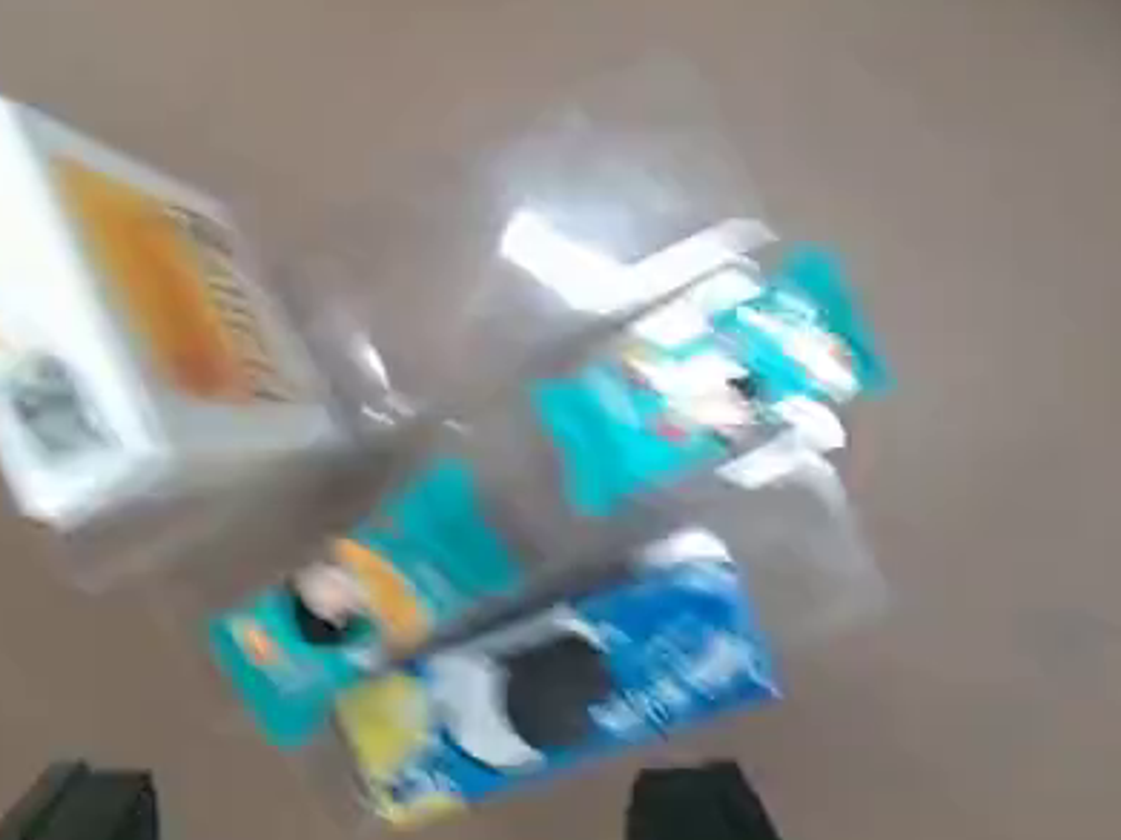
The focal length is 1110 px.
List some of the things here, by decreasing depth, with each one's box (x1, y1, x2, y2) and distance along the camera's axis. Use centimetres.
clear plastic bag: [49, 66, 883, 745]; 53.8 cm
blue snack package: [335, 530, 777, 826]; 45.3 cm
blue snack package: [209, 459, 519, 748]; 42.3 cm
blue snack package: [530, 247, 889, 516]; 40.7 cm

